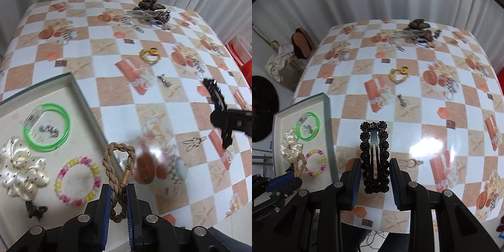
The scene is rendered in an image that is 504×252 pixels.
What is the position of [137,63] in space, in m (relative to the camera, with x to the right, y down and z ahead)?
(0.027, -0.140, 0.329)

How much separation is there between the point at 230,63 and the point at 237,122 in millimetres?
497

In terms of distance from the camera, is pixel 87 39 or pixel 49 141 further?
pixel 87 39

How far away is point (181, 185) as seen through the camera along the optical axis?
9.71 inches

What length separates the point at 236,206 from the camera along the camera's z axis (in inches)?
9.99

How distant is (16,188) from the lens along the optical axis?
15.2 cm

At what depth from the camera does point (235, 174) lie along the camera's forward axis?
28.3 cm

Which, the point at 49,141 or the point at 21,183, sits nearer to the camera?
the point at 21,183

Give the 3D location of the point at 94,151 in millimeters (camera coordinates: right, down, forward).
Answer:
(-48, 39, 232)

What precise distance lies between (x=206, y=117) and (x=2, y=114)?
408 millimetres

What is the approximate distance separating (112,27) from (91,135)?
1.056 feet

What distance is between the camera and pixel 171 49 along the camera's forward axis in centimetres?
38.2

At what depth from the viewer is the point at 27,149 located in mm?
192

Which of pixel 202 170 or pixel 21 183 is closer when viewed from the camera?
pixel 21 183

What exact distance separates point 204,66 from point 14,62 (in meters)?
0.490

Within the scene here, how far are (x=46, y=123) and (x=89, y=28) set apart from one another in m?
0.288

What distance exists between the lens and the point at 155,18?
42.4 cm

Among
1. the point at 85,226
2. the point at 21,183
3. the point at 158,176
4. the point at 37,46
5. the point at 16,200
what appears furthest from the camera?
the point at 37,46

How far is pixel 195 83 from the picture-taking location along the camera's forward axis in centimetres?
35.0

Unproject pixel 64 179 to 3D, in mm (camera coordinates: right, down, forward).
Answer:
(-89, 77, 204)

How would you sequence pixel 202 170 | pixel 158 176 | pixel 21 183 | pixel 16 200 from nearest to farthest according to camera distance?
1. pixel 21 183
2. pixel 16 200
3. pixel 158 176
4. pixel 202 170

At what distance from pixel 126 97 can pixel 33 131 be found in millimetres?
175

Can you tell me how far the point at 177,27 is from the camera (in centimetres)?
45.1
